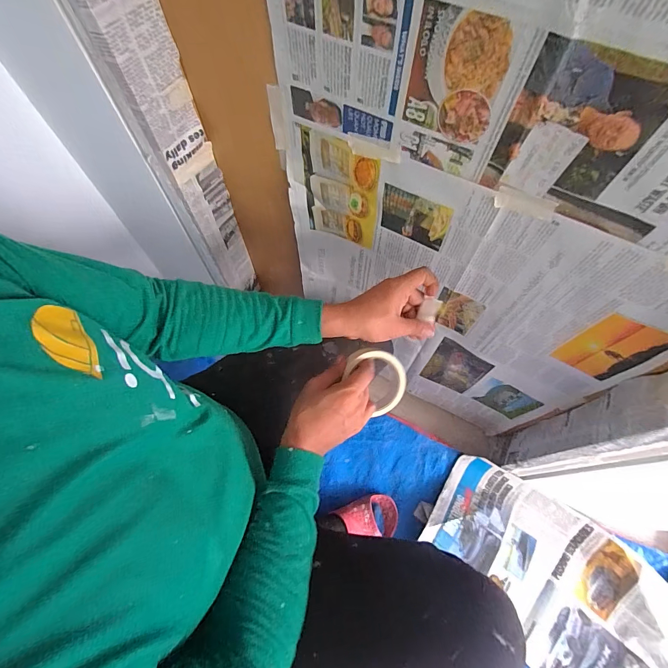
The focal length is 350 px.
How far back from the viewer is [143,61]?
0.391 m

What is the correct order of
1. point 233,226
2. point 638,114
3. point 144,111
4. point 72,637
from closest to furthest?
point 72,637
point 638,114
point 144,111
point 233,226

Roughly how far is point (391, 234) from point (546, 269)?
0.200 metres

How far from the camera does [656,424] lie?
39.8cm

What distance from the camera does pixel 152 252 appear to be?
2.571 ft

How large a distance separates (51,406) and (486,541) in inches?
32.65

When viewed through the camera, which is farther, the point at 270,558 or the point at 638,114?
the point at 270,558

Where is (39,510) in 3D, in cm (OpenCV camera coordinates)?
(-16.4, 9.8, 19.4)

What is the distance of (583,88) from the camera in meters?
0.254

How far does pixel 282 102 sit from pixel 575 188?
31.8cm

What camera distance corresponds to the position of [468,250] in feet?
1.440

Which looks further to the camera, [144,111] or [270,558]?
[144,111]

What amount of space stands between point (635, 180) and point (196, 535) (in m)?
0.464

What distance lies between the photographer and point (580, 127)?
273 mm

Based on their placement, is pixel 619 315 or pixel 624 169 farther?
pixel 619 315

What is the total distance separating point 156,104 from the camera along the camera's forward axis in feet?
1.399

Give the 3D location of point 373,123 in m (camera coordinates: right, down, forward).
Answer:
(0.040, -0.218, 0.362)

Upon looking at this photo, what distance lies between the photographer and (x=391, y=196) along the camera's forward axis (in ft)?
1.412

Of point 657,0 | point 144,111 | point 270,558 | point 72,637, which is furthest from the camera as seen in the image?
point 144,111

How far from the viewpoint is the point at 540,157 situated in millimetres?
305

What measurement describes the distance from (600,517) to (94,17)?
1138 mm

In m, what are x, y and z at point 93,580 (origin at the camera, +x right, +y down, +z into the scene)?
(-0.138, 0.142, 0.201)

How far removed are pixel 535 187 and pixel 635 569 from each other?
2.736 ft
